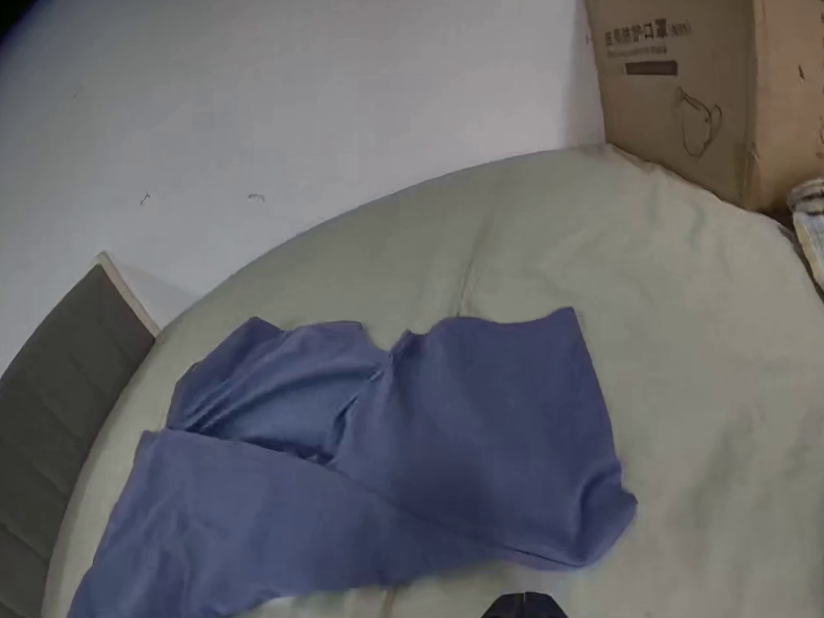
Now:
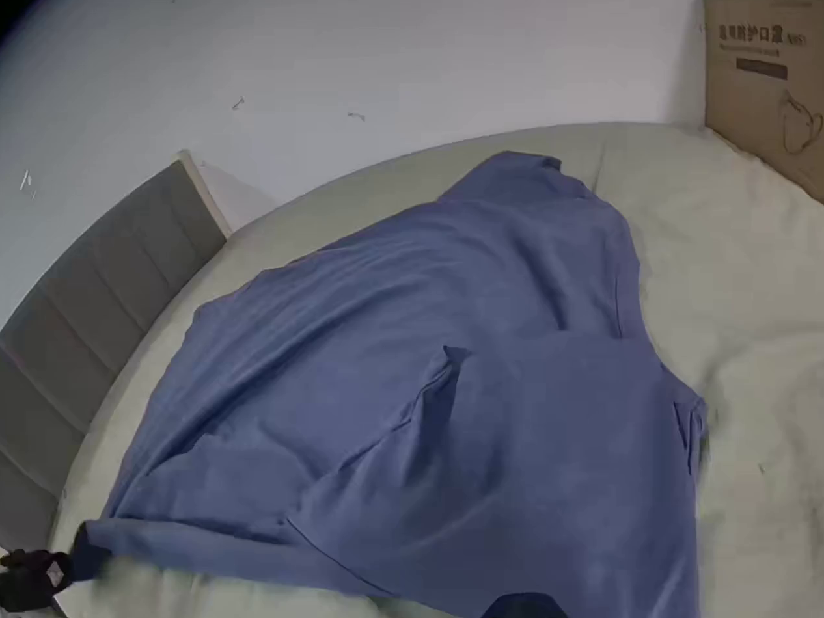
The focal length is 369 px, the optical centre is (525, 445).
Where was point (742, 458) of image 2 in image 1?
[628, 599]
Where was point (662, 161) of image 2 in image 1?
[556, 195]
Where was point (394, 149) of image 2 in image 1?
[299, 225]
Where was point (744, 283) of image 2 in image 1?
[638, 340]
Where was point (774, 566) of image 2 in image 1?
out of view
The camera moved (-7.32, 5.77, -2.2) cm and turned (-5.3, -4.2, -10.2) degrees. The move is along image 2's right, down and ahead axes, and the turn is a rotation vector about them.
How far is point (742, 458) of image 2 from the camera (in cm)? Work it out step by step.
Match in image 1: (628, 599)
Lens distortion: too large to triangulate
Estimated depth ≈ 18.2 cm
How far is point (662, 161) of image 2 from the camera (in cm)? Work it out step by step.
Match in image 1: (556, 195)
Lens distortion: too large to triangulate
Estimated depth ≈ 46.3 cm
